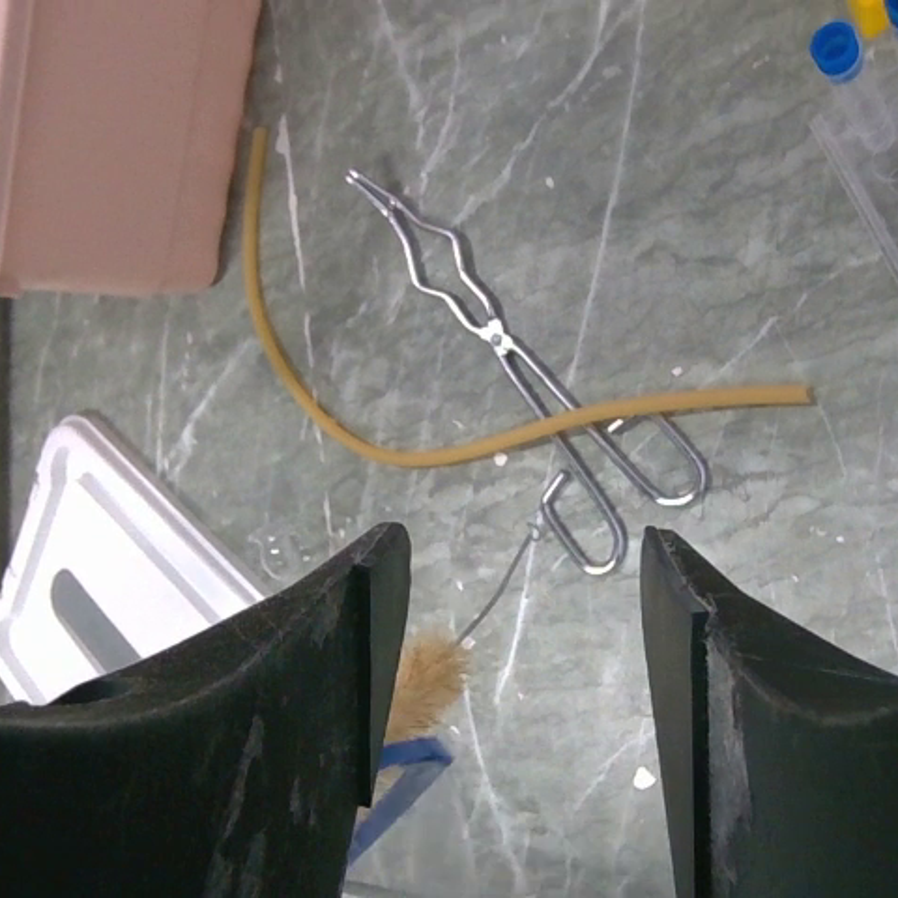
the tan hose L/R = right
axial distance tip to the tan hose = 14.0 cm
